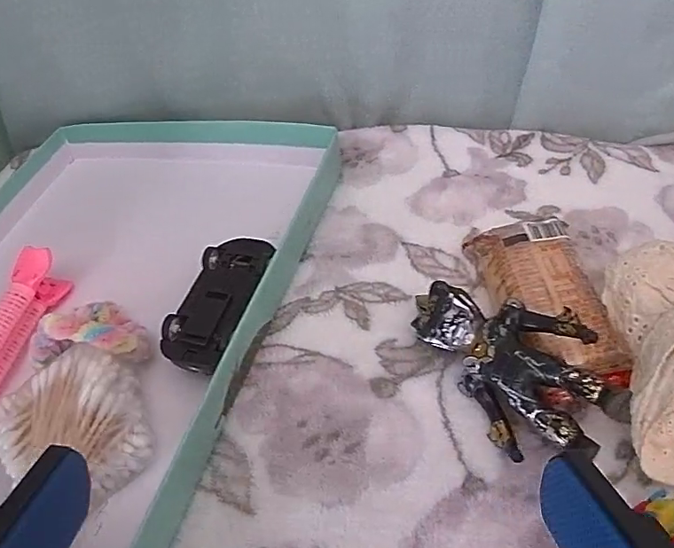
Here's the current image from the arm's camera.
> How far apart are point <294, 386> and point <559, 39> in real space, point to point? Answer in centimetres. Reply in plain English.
The direct distance between point <294, 386> and point <559, 39> works out to 24.6 centimetres.
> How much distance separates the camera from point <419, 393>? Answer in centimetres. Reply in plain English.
The distance between the lens and point <419, 393> is 22.4 centimetres.
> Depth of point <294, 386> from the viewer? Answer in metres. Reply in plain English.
Relative to the camera, point <294, 386> sits at a depth of 0.233 metres.
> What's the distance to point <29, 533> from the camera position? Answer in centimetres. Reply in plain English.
Point <29, 533> appears at a camera distance of 7.3 centimetres.
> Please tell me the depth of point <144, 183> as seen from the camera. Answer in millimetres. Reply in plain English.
The camera sees point <144, 183> at a depth of 352 millimetres.
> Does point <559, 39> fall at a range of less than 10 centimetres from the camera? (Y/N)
N.
